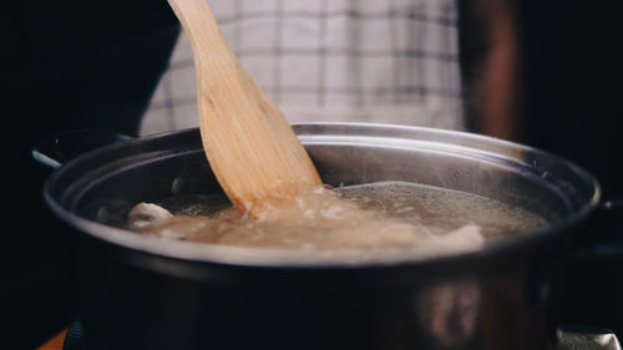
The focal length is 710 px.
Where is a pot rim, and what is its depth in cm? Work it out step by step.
Location: (347, 253)
Edges: (62, 219), (597, 189)
Span in pixels = √((597 − 62)² + (219 − 189)²) = 536 px
Physical span ≈ 21.5 cm
Distance = focal length × physical span / span in pixels = 710 × 21.5 / 536 = 28.5 cm
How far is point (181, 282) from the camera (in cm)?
29.5
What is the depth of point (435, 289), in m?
0.293
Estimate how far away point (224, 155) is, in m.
0.425
